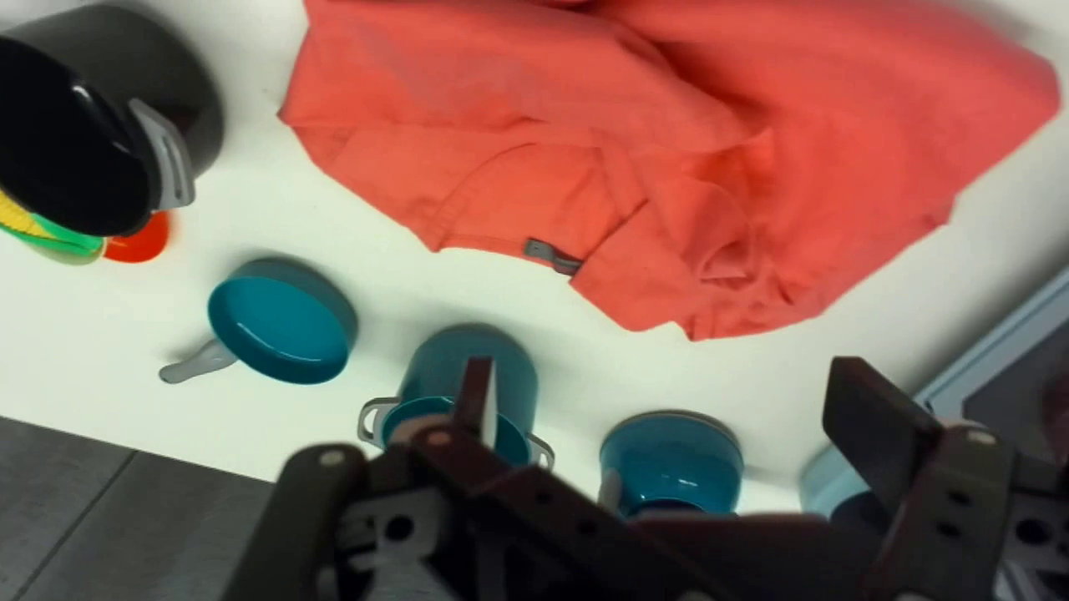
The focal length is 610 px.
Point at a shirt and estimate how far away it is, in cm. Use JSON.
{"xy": [634, 158], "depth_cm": 35.5}
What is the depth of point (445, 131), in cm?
38.3
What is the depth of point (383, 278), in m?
0.471
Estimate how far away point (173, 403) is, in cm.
60.8
